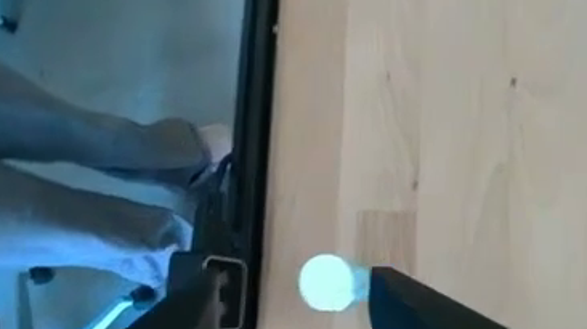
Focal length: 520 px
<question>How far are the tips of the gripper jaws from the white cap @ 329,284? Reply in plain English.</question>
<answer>Measured from the fingertips, the white cap @ 329,284 is 0.145 m away.</answer>
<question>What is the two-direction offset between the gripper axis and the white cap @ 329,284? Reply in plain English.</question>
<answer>To center the white cap @ 329,284 on the tool axis, the gripper moves 0.026 m right and 0.069 m down.</answer>
